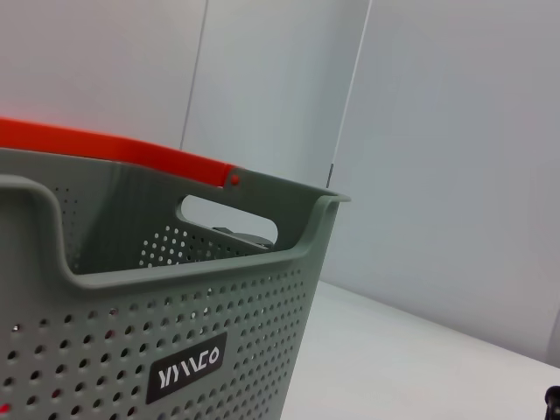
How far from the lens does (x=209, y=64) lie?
60.7cm

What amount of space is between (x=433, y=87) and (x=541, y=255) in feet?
0.982

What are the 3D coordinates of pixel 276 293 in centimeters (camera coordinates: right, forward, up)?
(0.2, 33.3, -5.0)

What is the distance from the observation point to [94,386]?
0.728 ft

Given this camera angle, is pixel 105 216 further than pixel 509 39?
No

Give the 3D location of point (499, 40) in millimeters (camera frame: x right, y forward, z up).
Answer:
(330, 792, 255)

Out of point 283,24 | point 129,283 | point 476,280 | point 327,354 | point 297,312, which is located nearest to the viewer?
point 129,283

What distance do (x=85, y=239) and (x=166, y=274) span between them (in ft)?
0.984

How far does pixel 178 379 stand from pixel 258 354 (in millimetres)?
80

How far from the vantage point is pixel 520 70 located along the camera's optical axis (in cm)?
78.0

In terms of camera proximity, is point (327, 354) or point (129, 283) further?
point (327, 354)

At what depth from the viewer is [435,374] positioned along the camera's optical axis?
610 mm

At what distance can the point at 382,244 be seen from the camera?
2.904 ft

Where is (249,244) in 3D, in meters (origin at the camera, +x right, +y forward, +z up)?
(-0.022, 0.464, -0.027)

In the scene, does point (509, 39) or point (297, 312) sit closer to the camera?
point (297, 312)

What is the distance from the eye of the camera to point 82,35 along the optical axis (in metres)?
0.465

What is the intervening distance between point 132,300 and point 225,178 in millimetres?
266

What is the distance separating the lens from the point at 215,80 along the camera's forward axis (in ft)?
2.041

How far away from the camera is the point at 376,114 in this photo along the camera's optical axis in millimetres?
881

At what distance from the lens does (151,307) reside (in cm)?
23.5

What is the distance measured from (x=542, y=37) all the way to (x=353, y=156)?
32.2cm

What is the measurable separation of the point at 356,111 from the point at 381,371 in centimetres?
46.5

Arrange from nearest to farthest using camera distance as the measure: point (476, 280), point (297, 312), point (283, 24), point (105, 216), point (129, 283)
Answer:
1. point (129, 283)
2. point (297, 312)
3. point (105, 216)
4. point (283, 24)
5. point (476, 280)
